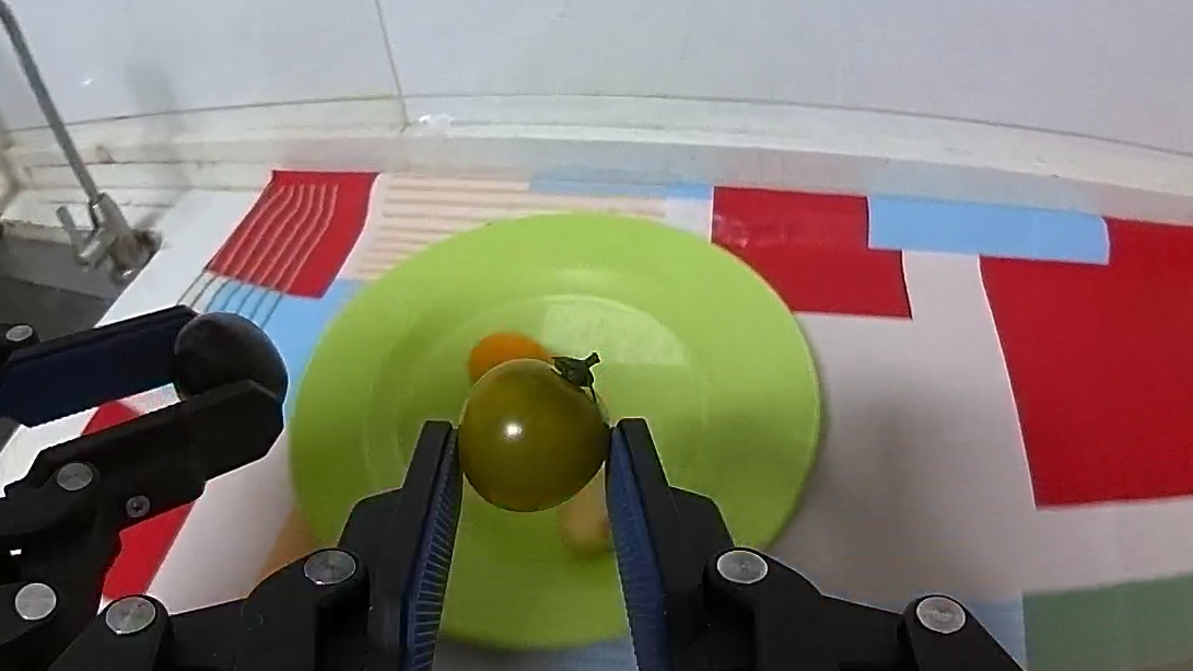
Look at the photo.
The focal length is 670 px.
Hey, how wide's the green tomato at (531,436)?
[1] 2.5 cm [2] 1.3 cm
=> 1
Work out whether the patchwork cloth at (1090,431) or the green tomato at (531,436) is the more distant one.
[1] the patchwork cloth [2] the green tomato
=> 1
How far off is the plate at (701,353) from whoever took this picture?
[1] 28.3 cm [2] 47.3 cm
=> 1
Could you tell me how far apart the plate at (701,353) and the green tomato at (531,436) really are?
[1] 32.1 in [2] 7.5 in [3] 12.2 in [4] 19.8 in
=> 2
